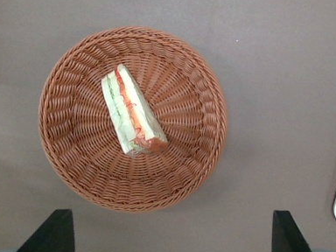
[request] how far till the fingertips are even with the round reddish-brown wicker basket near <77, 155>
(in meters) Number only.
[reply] 0.392
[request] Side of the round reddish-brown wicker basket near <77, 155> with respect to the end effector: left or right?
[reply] left
